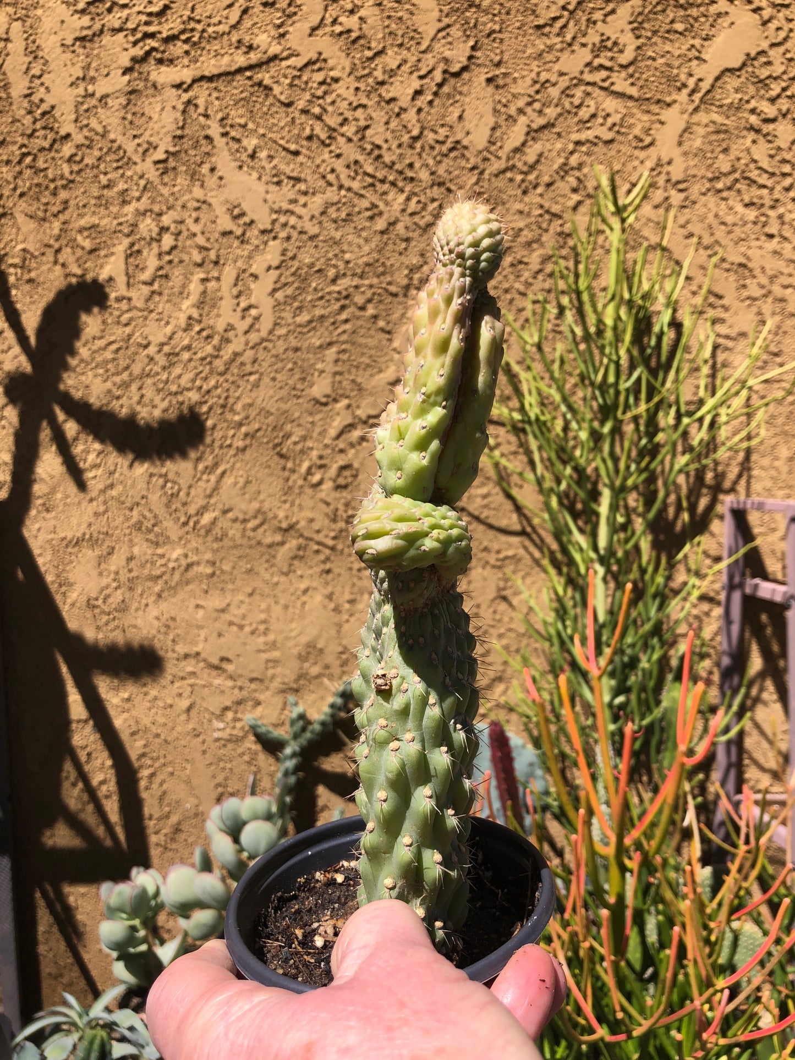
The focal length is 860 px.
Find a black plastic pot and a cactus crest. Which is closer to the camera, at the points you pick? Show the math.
Black plastic pot: at (338, 849), depth ≈ 29.5 cm
Cactus crest: at (426, 589), depth ≈ 23.3 cm
Depths: 23.3 < 29.5
Closer: cactus crest
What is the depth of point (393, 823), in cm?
23.6
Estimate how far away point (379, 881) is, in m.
0.24
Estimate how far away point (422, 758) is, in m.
0.23
